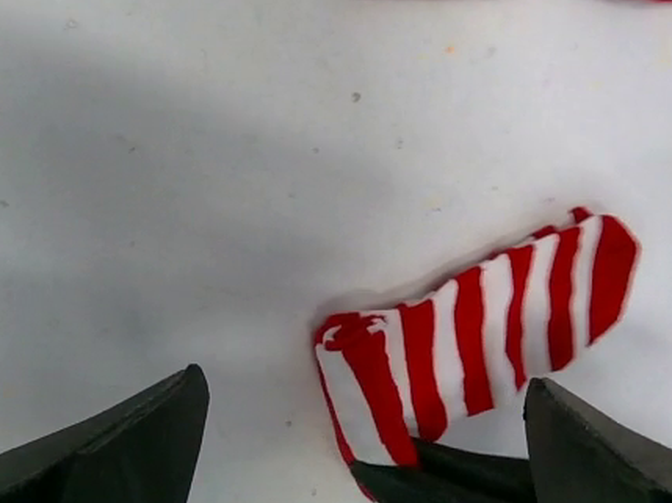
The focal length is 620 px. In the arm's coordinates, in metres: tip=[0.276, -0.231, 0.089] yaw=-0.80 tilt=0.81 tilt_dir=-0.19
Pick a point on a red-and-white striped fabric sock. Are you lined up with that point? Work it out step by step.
Red-and-white striped fabric sock: pixel (425, 364)
Going straight down, the gripper lands at: (216, 286)
Gap right in the image ≈ 0.083 m
Gap up in the image ≈ -0.054 m
Image right, in the arm's axes = (cos(yaw), sin(yaw)) = (cos(-0.80), sin(-0.80)) = (0.697, -0.717)
Image up, in the arm's axes = (-sin(yaw), cos(yaw)) = (0.717, 0.697)
Move = gap right × image right + gap up × image up = 0.083 × (0.697, -0.717) + (-0.054) × (0.717, 0.697) = (0.019, -0.097) m
New position = tip + move = (0.276, -0.231) + (0.019, -0.097) = (0.295, -0.328) m
Distance to move = √(0.019² + (-0.097)²) = 0.099 m
Lined up (within 0.02 m)? 0.099 ≥ 0.02, so no
